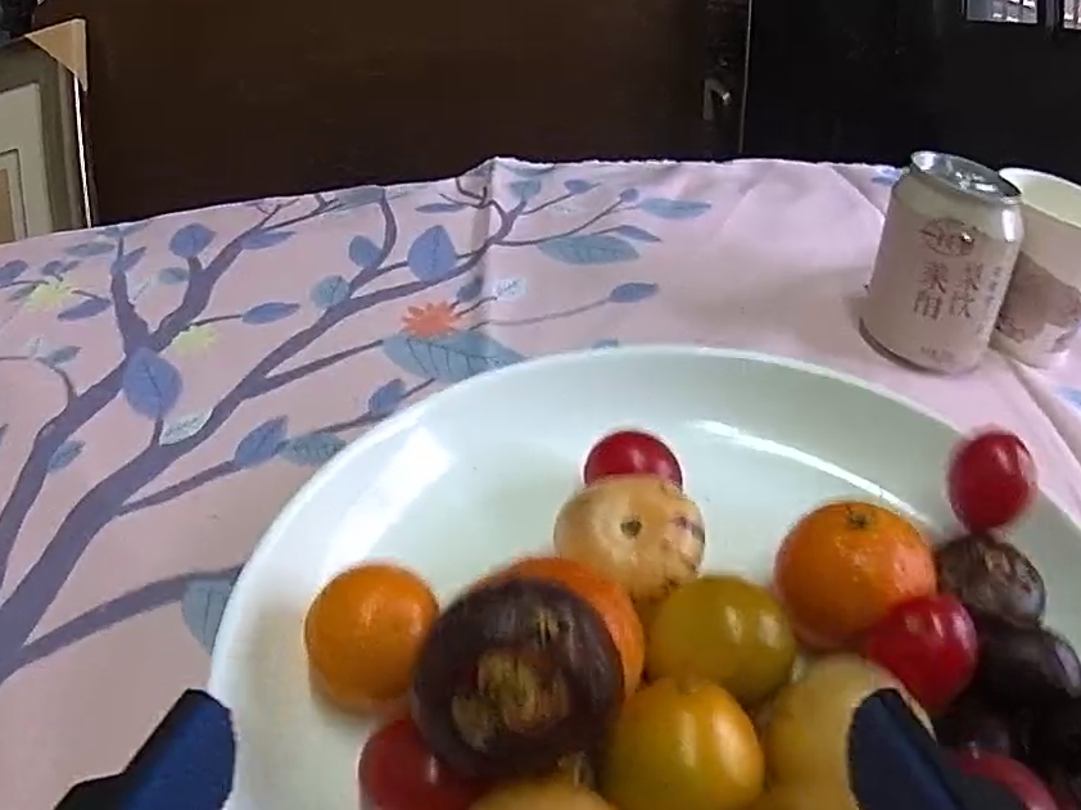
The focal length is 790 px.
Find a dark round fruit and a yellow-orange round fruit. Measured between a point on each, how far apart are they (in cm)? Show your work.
Dark round fruit: pixel (519, 673), depth ≈ 14.3 cm
Yellow-orange round fruit: pixel (369, 621), depth ≈ 17.5 cm
Offset in the image plane ≈ 3.5 cm
Depth offset = 17.5 - 14.3 = 3.2 cm
Straight-line distance = √(offset in the image plane² + depth offset²) = √(3.5² + 3.2²) = 4.7 cm
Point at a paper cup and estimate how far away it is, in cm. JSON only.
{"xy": [1075, 232], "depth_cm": 28.6}
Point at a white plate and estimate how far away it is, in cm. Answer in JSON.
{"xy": [461, 482], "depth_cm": 24.3}
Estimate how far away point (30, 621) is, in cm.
21.6
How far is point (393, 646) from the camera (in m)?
0.175
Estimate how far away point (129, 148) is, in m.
0.869
